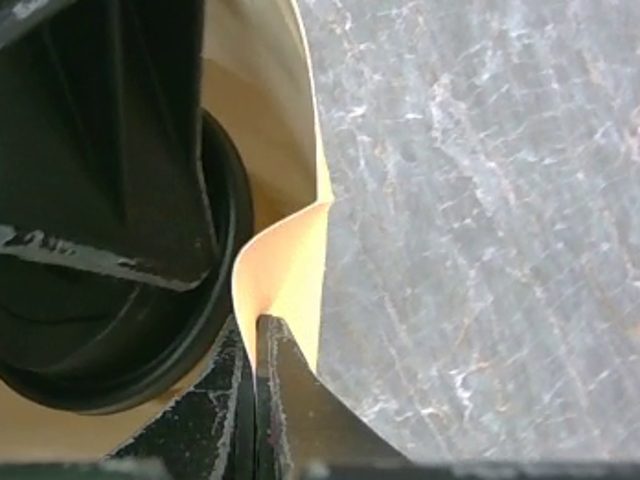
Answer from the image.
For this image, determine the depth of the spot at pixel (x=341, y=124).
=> roughly 45.9 centimeters
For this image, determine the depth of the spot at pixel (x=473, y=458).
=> roughly 47.0 centimeters
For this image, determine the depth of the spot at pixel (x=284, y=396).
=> roughly 10.0 centimeters
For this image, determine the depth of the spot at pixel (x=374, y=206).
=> roughly 46.2 centimeters
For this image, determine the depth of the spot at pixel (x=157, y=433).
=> roughly 8.7 centimeters
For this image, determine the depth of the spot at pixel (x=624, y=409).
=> roughly 52.9 centimeters
